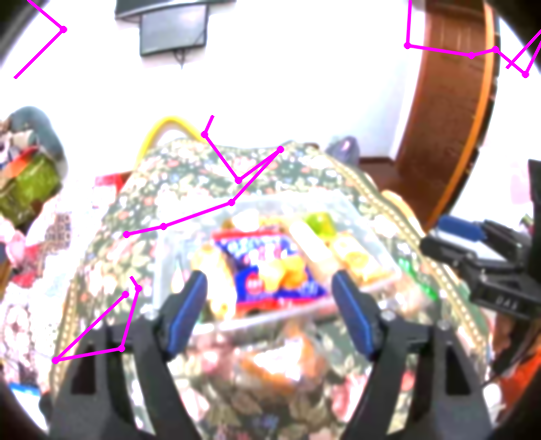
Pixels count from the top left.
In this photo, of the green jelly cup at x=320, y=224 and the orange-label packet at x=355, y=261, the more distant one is the green jelly cup.
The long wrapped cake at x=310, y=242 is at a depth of 0.233 meters.
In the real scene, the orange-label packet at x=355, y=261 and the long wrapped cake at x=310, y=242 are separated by 0.059 meters, point to point.
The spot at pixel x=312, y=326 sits 0.211 meters from the camera.
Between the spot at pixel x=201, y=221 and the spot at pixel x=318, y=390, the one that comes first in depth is the spot at pixel x=318, y=390.
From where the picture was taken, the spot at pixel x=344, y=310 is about 0.089 meters away.
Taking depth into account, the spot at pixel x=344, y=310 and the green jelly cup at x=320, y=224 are 0.194 meters apart.
